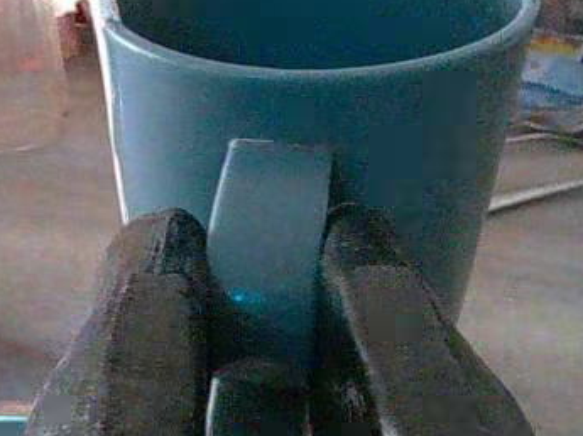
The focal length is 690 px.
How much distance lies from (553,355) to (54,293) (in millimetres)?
175

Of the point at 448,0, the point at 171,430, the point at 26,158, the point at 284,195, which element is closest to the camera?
the point at 171,430

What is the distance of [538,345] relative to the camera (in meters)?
0.235

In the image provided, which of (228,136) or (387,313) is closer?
(387,313)

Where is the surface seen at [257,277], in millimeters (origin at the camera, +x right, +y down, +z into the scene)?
(-4, 7, 79)

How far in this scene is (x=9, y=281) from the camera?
0.258m

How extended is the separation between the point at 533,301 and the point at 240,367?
0.197 m

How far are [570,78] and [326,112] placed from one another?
37.2 cm

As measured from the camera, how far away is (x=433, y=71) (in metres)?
0.100

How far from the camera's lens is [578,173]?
0.337 meters

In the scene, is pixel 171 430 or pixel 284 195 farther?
pixel 284 195

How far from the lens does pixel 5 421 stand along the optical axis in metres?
0.167

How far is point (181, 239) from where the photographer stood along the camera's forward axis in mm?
81

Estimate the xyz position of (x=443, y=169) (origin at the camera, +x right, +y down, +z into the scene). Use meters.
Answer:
(0.024, -0.008, 0.114)

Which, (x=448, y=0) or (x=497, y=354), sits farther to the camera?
(x=497, y=354)

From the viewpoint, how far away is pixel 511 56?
113 millimetres

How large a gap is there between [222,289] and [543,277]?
21.4cm

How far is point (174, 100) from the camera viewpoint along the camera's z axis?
10.3 cm

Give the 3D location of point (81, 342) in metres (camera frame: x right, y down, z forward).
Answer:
(-0.020, 0.012, 0.064)

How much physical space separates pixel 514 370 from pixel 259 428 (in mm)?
159

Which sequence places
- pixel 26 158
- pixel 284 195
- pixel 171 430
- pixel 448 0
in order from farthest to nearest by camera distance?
pixel 26 158, pixel 448 0, pixel 284 195, pixel 171 430

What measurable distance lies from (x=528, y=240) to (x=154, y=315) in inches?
9.74

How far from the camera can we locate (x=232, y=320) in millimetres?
78
